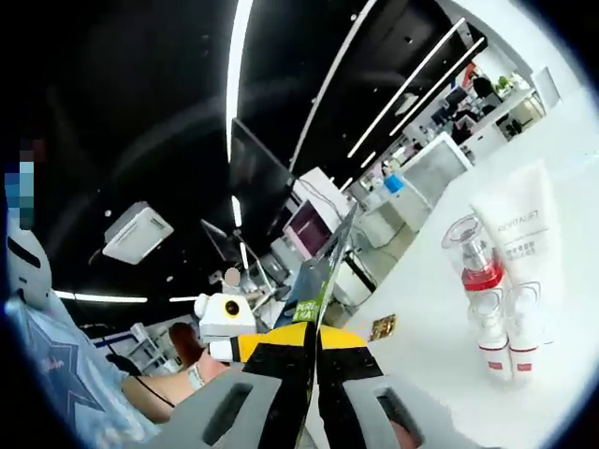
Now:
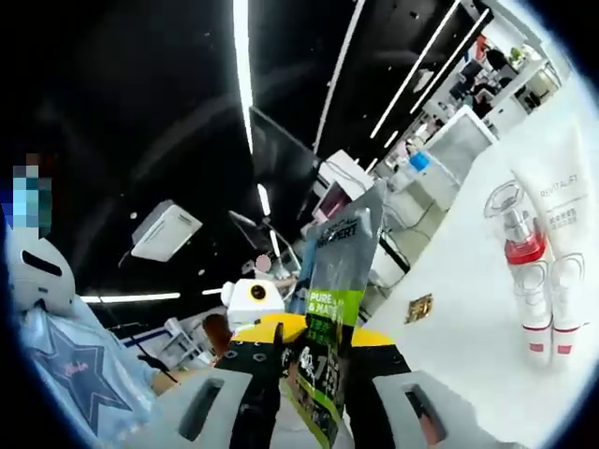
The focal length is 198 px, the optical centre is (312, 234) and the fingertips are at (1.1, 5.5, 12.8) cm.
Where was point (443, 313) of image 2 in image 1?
[407, 333]
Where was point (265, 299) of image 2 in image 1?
[238, 315]
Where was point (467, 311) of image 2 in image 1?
[431, 331]
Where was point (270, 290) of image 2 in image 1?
[243, 306]
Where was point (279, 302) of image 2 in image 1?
[251, 318]
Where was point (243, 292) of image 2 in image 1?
[218, 306]
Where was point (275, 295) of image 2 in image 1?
[247, 311]
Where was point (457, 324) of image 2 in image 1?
[420, 342]
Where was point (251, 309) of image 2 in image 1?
[223, 323]
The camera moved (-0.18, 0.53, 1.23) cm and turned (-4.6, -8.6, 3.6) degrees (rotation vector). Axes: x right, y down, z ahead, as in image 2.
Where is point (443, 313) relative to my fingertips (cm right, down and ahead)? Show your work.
In image 1: (407, 333)
Lens distortion: too large to triangulate
Estimated depth ≈ 26.0 cm
Right of the camera ≈ 21.9 cm
Down from the camera ≈ 13.4 cm
From the fingertips = (right, down, depth) − fingertips = (21.9, 13.4, 26.0) − (1.1, 5.5, 12.8) = (20.8, 7.9, 13.2) cm
Between the fingers? no
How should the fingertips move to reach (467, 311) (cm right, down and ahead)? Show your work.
In image 1: (431, 331)
Lens distortion: too large to triangulate
Estimated depth ≈ 21.3 cm
Right of the camera ≈ 23.3 cm
Down from the camera ≈ 11.6 cm
From the fingertips = (right, down, depth) − fingertips = (23.3, 11.6, 21.3) − (1.1, 5.5, 12.8) = (22.2, 6.1, 8.5) cm
Between the fingers? no
